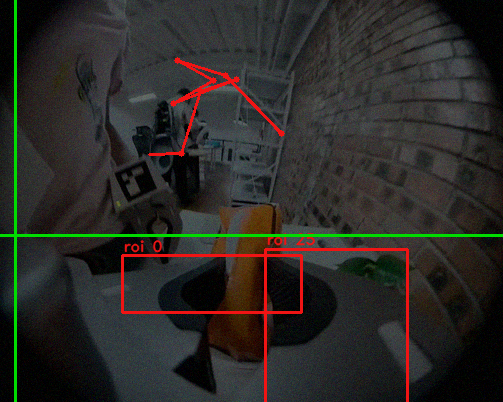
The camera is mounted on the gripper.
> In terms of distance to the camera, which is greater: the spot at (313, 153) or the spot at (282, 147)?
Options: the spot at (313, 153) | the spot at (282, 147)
the spot at (282, 147)
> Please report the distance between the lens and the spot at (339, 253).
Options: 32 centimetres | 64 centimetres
32 centimetres
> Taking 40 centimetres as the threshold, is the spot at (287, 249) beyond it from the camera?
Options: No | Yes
No
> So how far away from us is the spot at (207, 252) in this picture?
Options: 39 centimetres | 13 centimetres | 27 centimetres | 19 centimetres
27 centimetres
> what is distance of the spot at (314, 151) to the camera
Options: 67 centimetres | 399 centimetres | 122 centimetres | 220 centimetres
67 centimetres
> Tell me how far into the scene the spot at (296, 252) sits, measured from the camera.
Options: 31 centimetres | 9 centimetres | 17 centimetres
31 centimetres
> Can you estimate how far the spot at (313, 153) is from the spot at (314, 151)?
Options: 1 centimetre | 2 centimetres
2 centimetres
